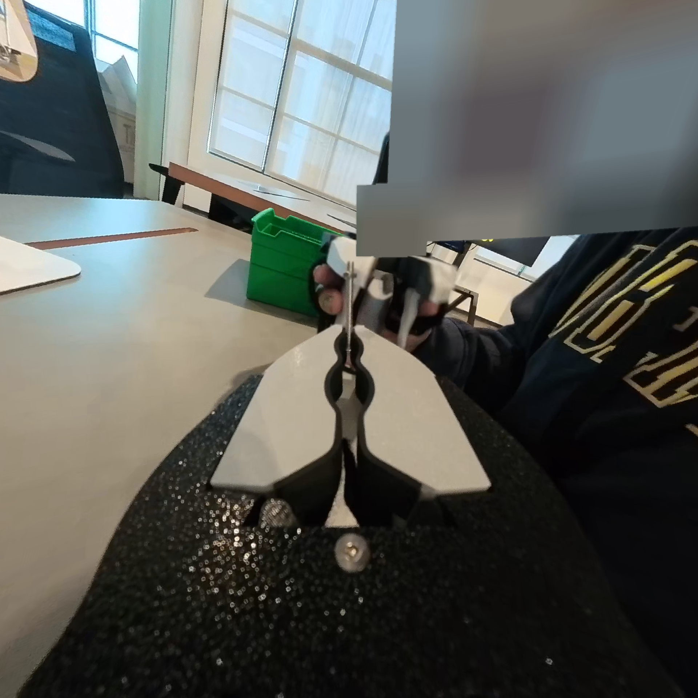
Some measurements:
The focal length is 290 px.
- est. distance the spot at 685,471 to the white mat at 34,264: 512 mm
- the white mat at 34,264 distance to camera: 286 mm
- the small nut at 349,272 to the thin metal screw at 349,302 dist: 15 mm
